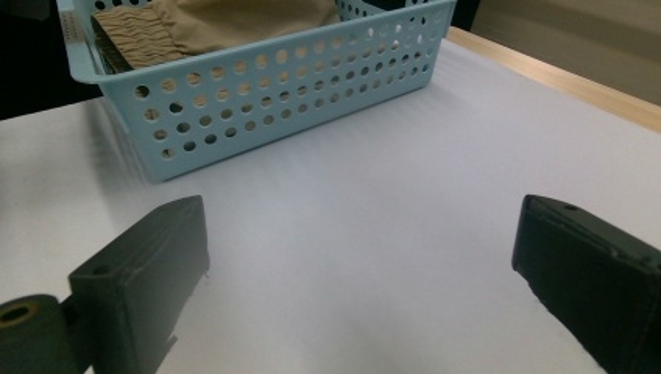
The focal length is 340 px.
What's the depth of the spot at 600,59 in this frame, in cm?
114.2 cm, roughly.
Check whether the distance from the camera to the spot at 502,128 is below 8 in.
no
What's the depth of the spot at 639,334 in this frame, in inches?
Somewhere near 2.4 in.
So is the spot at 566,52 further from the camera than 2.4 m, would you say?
no
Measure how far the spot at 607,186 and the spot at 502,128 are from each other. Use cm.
It's about 8.6 cm.
